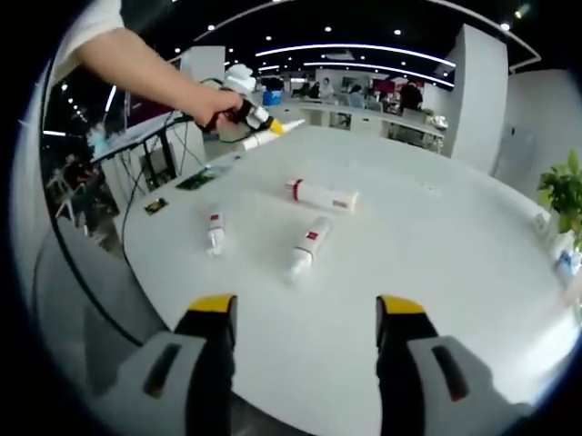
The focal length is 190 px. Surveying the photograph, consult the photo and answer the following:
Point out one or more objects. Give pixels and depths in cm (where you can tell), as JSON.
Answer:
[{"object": "white round table", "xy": [436, 301], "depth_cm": 19.8}, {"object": "red label", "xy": [312, 236], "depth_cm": 26.9}, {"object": "tube", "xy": [273, 134], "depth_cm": 40.2}, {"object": "red band", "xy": [296, 189]}]

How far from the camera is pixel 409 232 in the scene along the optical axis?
0.32 meters

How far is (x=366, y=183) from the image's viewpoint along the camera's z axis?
1.560 feet

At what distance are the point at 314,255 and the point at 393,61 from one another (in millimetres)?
6341

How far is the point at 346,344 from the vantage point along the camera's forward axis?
0.17m

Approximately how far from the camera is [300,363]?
0.492 ft

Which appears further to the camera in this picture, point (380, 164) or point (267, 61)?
point (267, 61)

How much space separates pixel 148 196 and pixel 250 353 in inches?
20.29

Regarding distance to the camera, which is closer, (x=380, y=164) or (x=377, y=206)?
(x=377, y=206)

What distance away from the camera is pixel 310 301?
215mm

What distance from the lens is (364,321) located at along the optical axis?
0.19 metres

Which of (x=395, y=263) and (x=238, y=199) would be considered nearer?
(x=395, y=263)

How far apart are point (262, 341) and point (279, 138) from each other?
2.710 feet

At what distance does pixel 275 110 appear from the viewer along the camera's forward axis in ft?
8.63

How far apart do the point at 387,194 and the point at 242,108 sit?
0.38 metres

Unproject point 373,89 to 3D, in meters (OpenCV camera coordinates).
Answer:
(1.741, -3.113, 3.858)

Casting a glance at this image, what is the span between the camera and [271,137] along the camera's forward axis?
40.3cm

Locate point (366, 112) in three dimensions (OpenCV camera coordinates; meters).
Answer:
(0.904, -1.453, 2.379)
